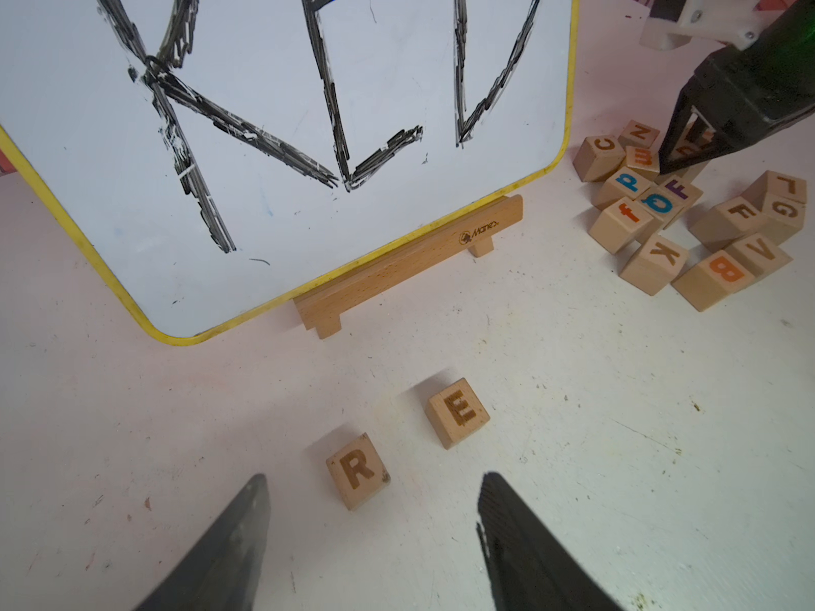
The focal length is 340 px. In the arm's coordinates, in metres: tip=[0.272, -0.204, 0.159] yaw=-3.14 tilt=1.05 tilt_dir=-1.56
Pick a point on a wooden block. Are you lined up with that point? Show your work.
Wooden block: pixel (357, 469)
Spot straight below the gripper: (377, 520)
Gap right in the picture ≈ -0.011 m
Gap up in the picture ≈ 0.023 m
Picture right, in the arm's axes = (cos(yaw), sin(yaw)) = (cos(-3.14), sin(-3.14)) = (-1.000, -0.002)
Picture up, in the arm's axes = (-sin(yaw), cos(yaw)) = (0.002, -1.000)
Move = gap right * picture right + gap up * picture up = -0.011 * (-1.000, -0.002) + 0.023 * (0.002, -1.000) = (0.011, -0.023) m
New position = tip + move = (0.272, -0.204) + (0.011, -0.023) = (0.283, -0.227) m
Length of the move = sqrt(0.011^2 + (-0.023)^2) = 0.025 m
Lined up (within 0.02 m)? 0.025 >= 0.02, so no
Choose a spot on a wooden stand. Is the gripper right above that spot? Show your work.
Wooden stand: pixel (469, 232)
Spot straight below the gripper: (377, 520)
Gap right in the picture ≈ 0.071 m
Gap up in the picture ≈ 0.171 m
Picture right, in the arm's axes = (cos(yaw), sin(yaw)) = (cos(-3.14), sin(-3.14)) = (-1.000, -0.002)
Picture up, in the arm's axes = (-sin(yaw), cos(yaw)) = (0.002, -1.000)
Move = gap right * picture right + gap up * picture up = 0.071 * (-1.000, -0.002) + 0.171 * (0.002, -1.000) = (-0.071, -0.171) m
New position = tip + move = (0.272, -0.204) + (-0.071, -0.171) = (0.201, -0.375) m
Length of the move = sqrt((-0.071)^2 + (-0.171)^2) = 0.185 m
Lined up (within 0.02 m)? 0.185 >= 0.02, so no
